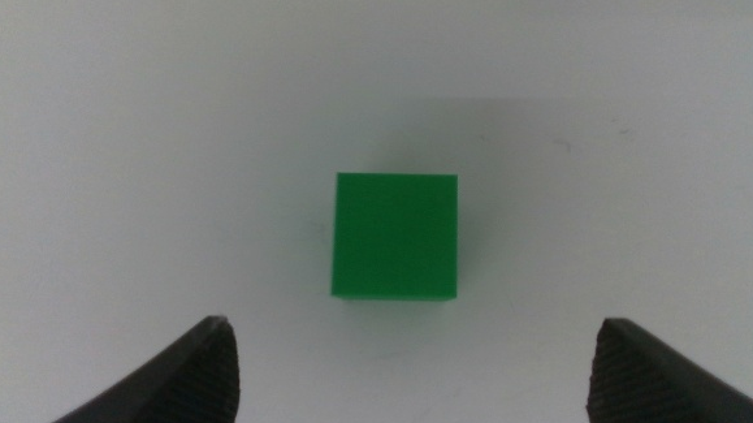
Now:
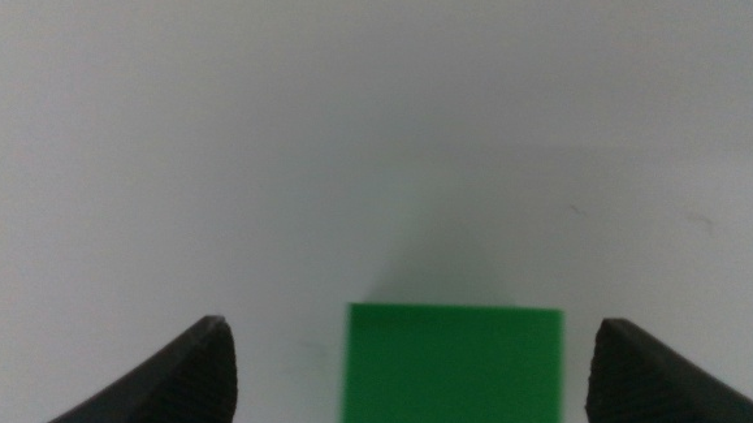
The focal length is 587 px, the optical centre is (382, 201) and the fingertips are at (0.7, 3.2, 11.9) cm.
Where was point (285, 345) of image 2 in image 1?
[299, 224]
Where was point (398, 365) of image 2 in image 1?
[371, 212]
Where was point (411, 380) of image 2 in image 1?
[379, 220]
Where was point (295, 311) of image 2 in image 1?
[306, 203]
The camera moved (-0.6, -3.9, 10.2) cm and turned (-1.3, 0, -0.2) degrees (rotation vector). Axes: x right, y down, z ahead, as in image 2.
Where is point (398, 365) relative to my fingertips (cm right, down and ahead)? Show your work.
Same point in image 1: (371, 212)
Lens distortion: small
Without the rotation = (371, 212) rotated by (1.3, 0, 0.2) degrees = (371, 199)
Parallax in y = 199 - 365 = -166 px
Pixels from centre = 199 - 201 = -2 px
Depth = (focal length × move down - pixels from centre × move ahead) / parallax = (587 × (-3.9) - (-2) × 10.2) / (-166) = (-2289.3 - (-20.4)) / (-166) = -2268.9 / (-166) = 13.7 cm
Right of the camera = (x - centre x) × depth / focal length = (398 - 382) × 13.7 / 587 = 0.4 cm
Down from the camera = (y - centre y) × depth / focal length = (365 - 201) × 13.7 / 587 = 3.8 cm
From the fingertips = (right, down, depth) - fingertips = (0.4, 3.8, 13.7) - (0.7, 3.2, 11.9) = (-0.3, 0.6, 1.8) cm
Between the fingers? no
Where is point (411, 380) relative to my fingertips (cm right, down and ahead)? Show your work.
Same point in image 1: (379, 220)
Lens distortion: small
Without the rotation = (379, 220) rotated by (1.3, 0, 0.2) degrees = (379, 207)
Parallax in y = 207 - 380 = -173 px
Pixels from centre = 207 - 201 = 6 px
Depth = (focal length × move down - pixels from centre × move ahead) / parallax = (587 × (-3.9) - 6 × 10.2) / (-173) = (-2289.3 - 61.2) / (-173) = -2350.5 / (-173) = 13.6 cm
Right of the camera = (x - centre x) × depth / focal length = (411 - 382) × 13.6 / 587 = 0.7 cm
Down from the camera = (y - centre y) × depth / focal length = (380 - 201) × 13.6 / 587 = 4.1 cm
From the fingertips = (right, down, depth) - fingertips = (0.7, 4.1, 13.6) - (0.7, 3.2, 11.9) = (0.0, 0.9, 1.7) cm
Between the fingers? maybe
